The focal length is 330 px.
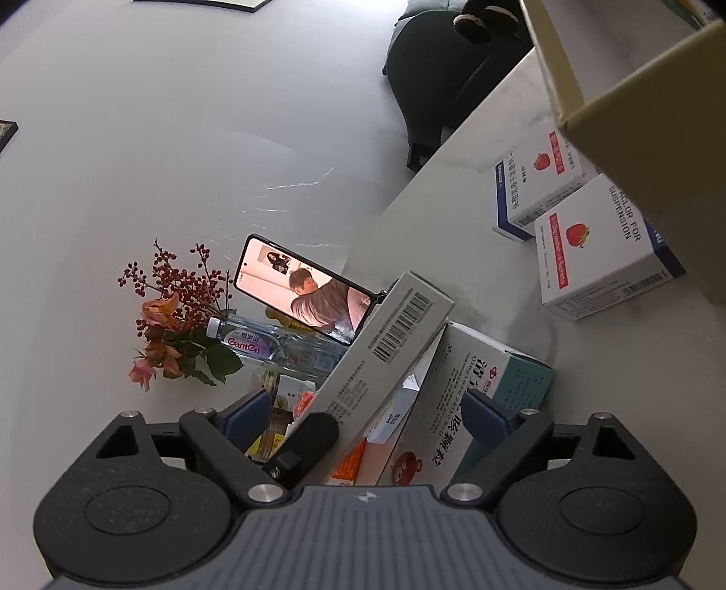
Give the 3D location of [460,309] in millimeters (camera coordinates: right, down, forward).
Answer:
(82, -5, 288)

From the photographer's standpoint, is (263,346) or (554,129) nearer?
(554,129)

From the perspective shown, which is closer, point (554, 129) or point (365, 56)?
point (554, 129)

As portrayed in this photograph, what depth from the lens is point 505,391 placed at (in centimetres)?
15.6

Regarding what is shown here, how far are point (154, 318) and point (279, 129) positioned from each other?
2.148 ft

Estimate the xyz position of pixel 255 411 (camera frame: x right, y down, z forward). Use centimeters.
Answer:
(-3.7, 3.3, 10.7)

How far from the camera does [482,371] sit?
17.2 centimetres

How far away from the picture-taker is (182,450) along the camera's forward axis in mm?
74

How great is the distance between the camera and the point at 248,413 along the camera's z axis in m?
0.10

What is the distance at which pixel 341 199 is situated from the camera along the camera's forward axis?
84.6cm

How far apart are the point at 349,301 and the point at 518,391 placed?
0.25 metres

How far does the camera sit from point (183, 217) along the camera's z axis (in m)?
0.68

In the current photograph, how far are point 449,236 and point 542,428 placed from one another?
0.29 meters

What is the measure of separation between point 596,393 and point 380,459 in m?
0.24

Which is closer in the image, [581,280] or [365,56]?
[581,280]

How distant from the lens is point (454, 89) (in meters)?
0.89

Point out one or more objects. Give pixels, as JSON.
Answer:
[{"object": "open cardboard box", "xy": [635, 91]}]

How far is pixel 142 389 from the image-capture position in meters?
0.56
